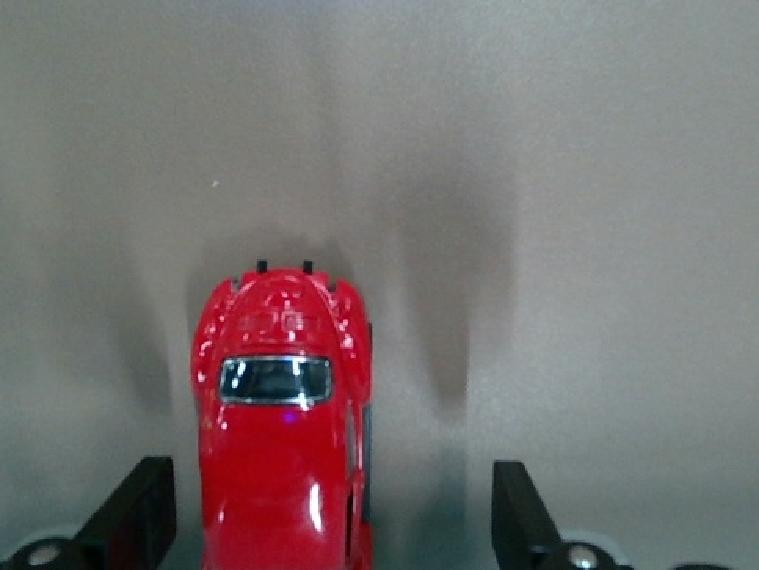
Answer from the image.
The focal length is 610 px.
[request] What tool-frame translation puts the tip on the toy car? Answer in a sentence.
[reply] Move the gripper 1.0 centimetres left, 4.5 centimetres up and 2.7 centimetres back.
